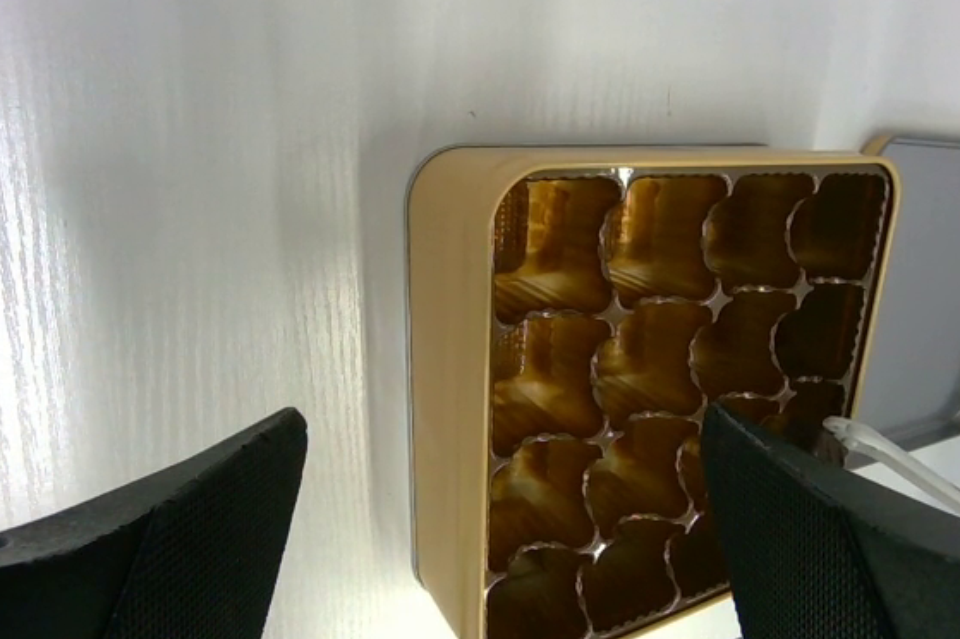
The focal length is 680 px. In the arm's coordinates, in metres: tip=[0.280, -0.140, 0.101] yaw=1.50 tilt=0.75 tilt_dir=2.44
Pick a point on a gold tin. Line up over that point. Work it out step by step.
Gold tin: pixel (603, 292)
Where the gripper would land: (367, 316)
Error right in the picture ≈ 0.060 m
Error up in the picture ≈ 0.011 m
Picture right, in the arm's axes = (cos(yaw), sin(yaw)) = (cos(1.50), sin(1.50)) = (0.071, 0.997)
Picture up, in the arm's axes = (-sin(yaw), cos(yaw)) = (-0.997, 0.071)
Move = error right * picture right + error up * picture up = 0.060 * (0.071, 0.997) + 0.011 * (-0.997, 0.071) = (-0.007, 0.061) m
Target = tip + move = (0.280, -0.140) + (-0.007, 0.061) = (0.273, -0.079) m
Length of the move = sqrt((-0.007)^2 + 0.061^2) = 0.061 m
Already lined up (within 0.02 m)? 0.061 >= 0.02, so no
